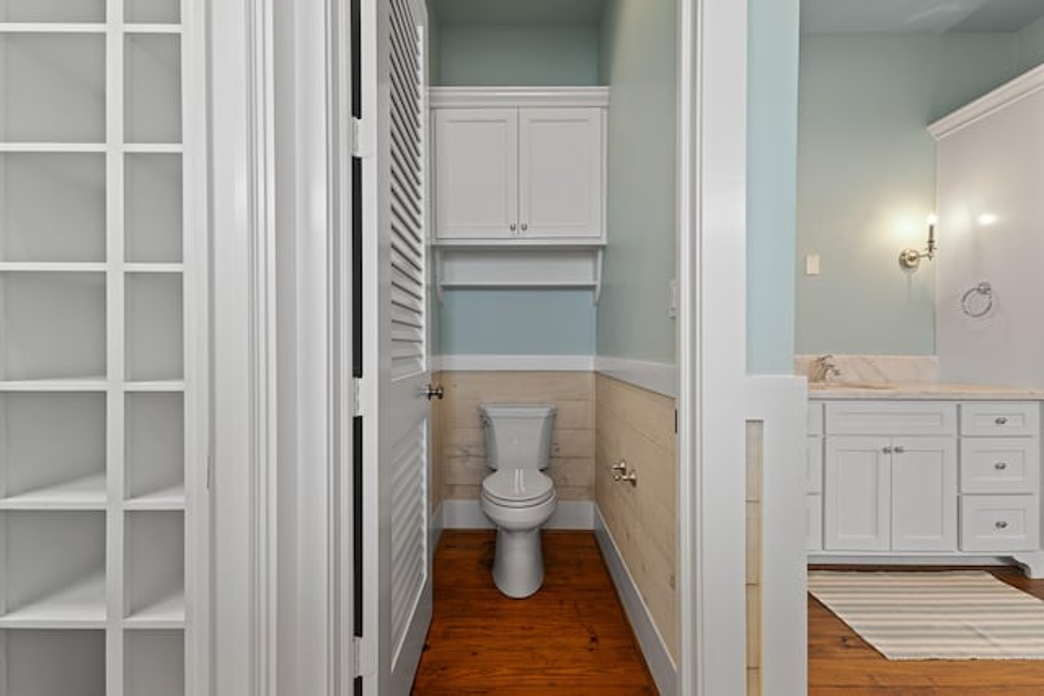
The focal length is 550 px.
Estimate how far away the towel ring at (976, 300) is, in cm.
287.9
